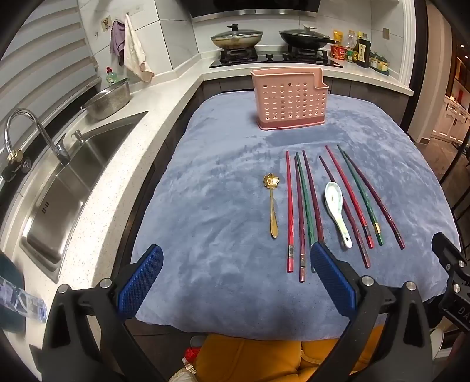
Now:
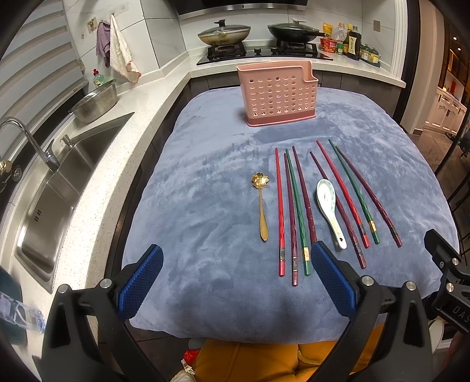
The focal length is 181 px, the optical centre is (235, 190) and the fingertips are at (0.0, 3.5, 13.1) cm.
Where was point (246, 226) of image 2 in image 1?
[257, 223]
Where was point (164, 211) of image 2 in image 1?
[177, 207]
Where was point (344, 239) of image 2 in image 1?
[350, 239]
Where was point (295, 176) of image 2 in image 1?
[304, 178]
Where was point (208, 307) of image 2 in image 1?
[217, 300]
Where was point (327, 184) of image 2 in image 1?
[335, 186]
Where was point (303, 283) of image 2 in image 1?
[310, 279]
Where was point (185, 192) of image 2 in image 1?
[199, 190]
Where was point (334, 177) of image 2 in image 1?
[341, 180]
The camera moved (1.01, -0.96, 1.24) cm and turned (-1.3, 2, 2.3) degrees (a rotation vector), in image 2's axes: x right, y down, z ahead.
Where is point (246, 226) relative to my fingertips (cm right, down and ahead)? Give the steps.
In image 1: (257, 223)
Lens distortion: small
With the camera's turn undone = (257, 223) rotated by (1.3, -2, -2.3) degrees = (252, 218)
Shift in y = 218 − 226 = -8 px, too small to triangulate
Estimated depth ≈ 26.6 cm
Right of the camera = (x − centre x) × depth ÷ focal length = (246 − 235) × 26.6 ÷ 181 = 1.6 cm
Down from the camera = (y − centre y) × depth ÷ focal length = (226 − 190) × 26.6 ÷ 181 = 5.3 cm
Offset = (right, down, depth) − fingertips = (1.6, 5.3, 26.6) − (0.0, 3.5, 13.1) = (1.6, 1.8, 13.5) cm
Is that point where the fingertips would close? no
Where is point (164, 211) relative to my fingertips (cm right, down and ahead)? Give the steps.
In image 1: (177, 207)
Lens distortion: small
With the camera's turn undone = (177, 207) rotated by (1.3, -2, -2.3) degrees = (171, 206)
Shift in x = 171 − 164 = 7 px, too small to triangulate
Estimated depth ≈ 29.8 cm
Right of the camera ≈ -12.3 cm
Down from the camera ≈ 3.7 cm
Offset = (right, down, depth) − fingertips = (-12.3, 3.7, 29.8) − (0.0, 3.5, 13.1) = (-12.3, 0.2, 16.7) cm
Is that point where the fingertips would close? no
